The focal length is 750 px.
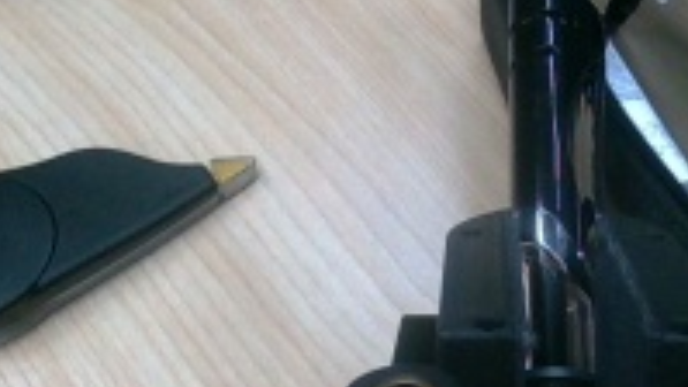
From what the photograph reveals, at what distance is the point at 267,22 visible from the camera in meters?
0.284

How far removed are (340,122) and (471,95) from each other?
1.85 inches

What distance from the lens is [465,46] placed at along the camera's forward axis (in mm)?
277

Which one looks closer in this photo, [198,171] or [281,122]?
[198,171]

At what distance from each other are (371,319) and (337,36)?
0.114 m

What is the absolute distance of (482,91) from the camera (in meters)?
0.263

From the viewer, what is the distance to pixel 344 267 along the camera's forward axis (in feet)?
0.731

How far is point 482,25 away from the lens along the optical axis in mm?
257

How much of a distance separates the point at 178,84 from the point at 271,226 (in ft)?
0.215

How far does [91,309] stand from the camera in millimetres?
217

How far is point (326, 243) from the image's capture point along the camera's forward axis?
22.8 cm

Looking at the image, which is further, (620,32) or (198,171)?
(620,32)

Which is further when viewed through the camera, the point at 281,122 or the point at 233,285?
the point at 281,122

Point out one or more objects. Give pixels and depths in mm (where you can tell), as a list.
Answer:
- worktop [319,22]: 284 mm
- dark pen [551,177]

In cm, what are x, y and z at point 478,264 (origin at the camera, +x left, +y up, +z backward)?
(-1.6, -0.9, -8.9)

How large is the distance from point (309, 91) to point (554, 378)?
0.612 feet

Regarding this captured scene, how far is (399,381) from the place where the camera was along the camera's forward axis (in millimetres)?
74

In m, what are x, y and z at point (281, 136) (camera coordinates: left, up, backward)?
(0.019, 0.018, -0.252)
